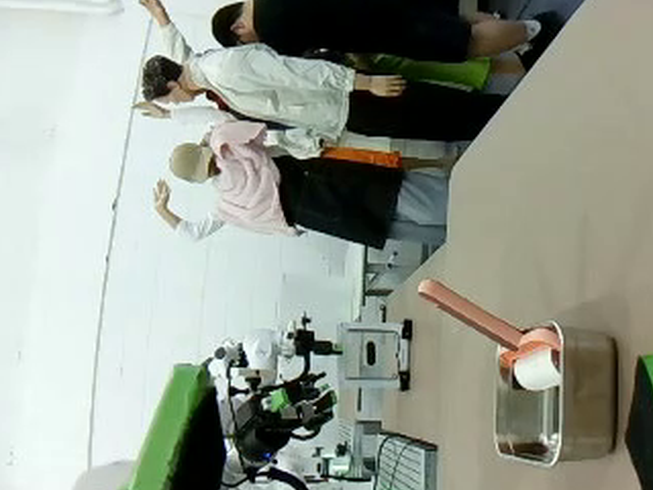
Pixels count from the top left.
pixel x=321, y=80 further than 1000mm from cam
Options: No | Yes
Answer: Yes
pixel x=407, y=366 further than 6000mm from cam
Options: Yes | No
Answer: No
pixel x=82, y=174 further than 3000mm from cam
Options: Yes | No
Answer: Yes
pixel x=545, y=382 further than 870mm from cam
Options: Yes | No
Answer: No
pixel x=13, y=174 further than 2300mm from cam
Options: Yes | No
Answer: Yes
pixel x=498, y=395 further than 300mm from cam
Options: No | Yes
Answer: Yes
